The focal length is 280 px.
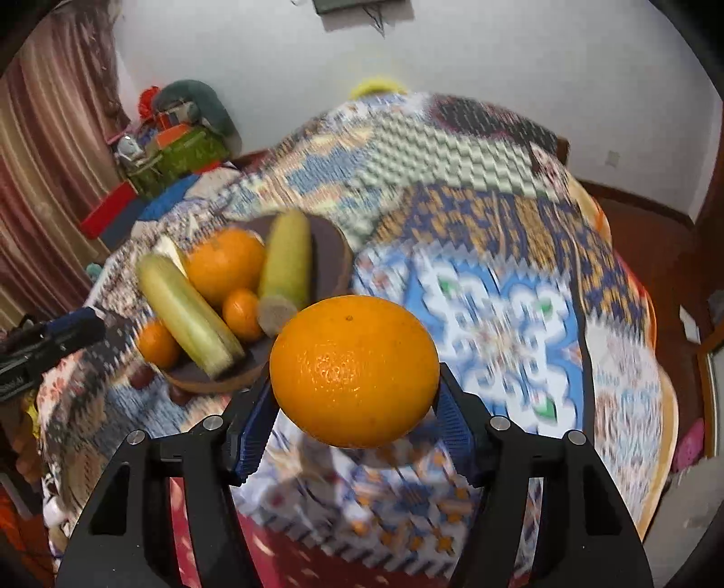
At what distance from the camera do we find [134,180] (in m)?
1.231

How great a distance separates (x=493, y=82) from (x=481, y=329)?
4.327 feet

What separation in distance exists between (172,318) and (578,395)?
265 mm

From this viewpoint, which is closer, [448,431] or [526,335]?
[448,431]

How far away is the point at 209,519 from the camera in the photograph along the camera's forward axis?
4.0cm

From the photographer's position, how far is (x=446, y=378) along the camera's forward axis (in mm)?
98

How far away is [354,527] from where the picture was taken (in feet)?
0.323

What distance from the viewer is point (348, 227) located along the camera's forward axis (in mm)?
261

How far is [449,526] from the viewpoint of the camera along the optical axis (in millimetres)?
95

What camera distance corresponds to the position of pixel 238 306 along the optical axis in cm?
17.6

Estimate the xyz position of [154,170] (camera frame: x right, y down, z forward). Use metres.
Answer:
(-1.126, -0.736, 1.165)

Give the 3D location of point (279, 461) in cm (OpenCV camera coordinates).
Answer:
(-3.9, 8.6, 12.9)

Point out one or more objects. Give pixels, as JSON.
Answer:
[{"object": "round table", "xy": [652, 407]}]

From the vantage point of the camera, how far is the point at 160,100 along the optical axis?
1.051 meters

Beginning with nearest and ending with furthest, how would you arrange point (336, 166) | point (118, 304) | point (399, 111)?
point (118, 304)
point (336, 166)
point (399, 111)

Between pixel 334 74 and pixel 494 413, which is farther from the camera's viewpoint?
pixel 334 74

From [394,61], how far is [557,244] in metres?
1.246

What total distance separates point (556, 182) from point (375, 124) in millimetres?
307
